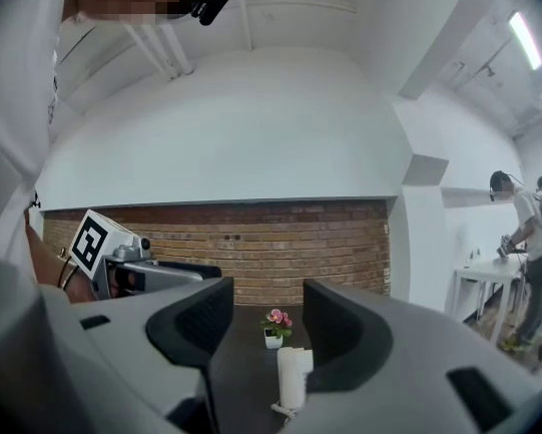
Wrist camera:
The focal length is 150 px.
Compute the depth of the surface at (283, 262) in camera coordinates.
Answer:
That's 94.7 cm.
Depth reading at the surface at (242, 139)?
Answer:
Roughly 90.0 cm.
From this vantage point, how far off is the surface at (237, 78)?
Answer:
Estimated at 97.8 cm.
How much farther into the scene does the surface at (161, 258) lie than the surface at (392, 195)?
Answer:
It's 15.1 cm farther away.
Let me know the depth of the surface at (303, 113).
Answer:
The surface at (303, 113) sits about 90.5 cm away.
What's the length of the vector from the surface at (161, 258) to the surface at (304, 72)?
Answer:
They're about 190.0 cm apart.
